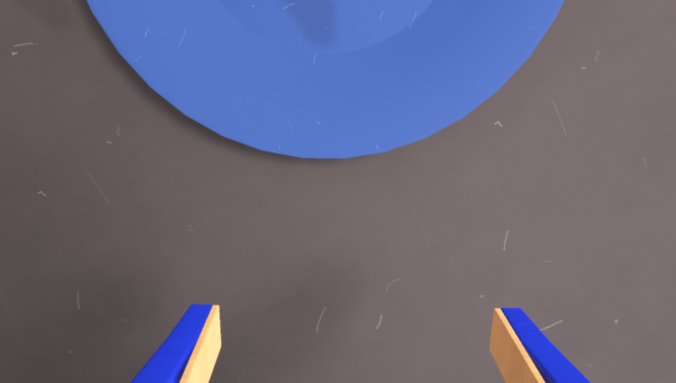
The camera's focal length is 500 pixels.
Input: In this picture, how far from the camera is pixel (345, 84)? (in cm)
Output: 25.1
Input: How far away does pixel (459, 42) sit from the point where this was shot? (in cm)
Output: 24.2
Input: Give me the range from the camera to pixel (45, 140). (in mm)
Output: 269
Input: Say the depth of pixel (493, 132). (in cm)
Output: 26.7
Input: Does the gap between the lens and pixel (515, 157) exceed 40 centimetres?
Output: no
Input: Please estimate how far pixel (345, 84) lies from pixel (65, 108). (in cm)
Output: 14.8
